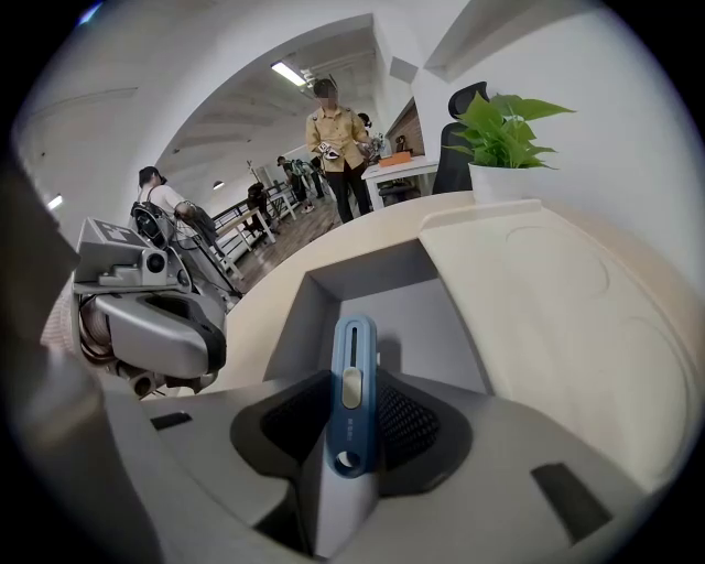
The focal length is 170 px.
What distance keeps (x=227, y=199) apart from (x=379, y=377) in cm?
677.5

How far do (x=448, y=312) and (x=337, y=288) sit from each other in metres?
0.116

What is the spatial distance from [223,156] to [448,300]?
260.62 inches

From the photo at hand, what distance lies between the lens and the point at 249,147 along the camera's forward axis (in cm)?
380.6

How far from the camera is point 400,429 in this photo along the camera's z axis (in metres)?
0.067

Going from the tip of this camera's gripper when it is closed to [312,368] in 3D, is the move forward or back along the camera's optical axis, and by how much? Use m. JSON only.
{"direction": "forward", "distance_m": 0.032}

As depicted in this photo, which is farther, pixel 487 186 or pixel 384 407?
pixel 487 186

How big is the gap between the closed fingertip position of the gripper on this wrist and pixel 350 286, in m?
0.089

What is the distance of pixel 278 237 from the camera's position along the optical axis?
11.001 ft

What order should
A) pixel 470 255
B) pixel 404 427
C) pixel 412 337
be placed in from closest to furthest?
pixel 404 427 < pixel 470 255 < pixel 412 337

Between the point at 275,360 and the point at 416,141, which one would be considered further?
the point at 416,141

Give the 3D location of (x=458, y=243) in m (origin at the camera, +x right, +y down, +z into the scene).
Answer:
(0.077, -0.029, 0.106)

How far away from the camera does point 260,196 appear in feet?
8.798

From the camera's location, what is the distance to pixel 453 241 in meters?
0.110

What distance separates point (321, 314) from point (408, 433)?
137 mm

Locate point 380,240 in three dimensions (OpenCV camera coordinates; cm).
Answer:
(5.4, -8.4, 30.8)

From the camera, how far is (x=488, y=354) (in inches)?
2.11

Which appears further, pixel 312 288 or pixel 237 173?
pixel 237 173

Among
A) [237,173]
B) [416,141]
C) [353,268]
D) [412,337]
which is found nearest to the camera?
[412,337]

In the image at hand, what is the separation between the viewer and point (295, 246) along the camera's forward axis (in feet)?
8.482

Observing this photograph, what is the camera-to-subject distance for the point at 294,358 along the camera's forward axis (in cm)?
12.3

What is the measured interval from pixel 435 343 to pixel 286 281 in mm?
259

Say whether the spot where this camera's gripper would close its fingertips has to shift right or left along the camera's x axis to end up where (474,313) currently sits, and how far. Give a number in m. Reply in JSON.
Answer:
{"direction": "right", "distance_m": 0.065}

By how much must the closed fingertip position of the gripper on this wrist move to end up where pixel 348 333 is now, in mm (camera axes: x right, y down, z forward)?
(4, -20, 3)

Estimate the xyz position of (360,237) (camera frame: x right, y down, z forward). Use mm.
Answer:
(18, -101, 345)

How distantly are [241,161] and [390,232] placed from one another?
6.556 meters

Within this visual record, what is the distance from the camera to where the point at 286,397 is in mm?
64
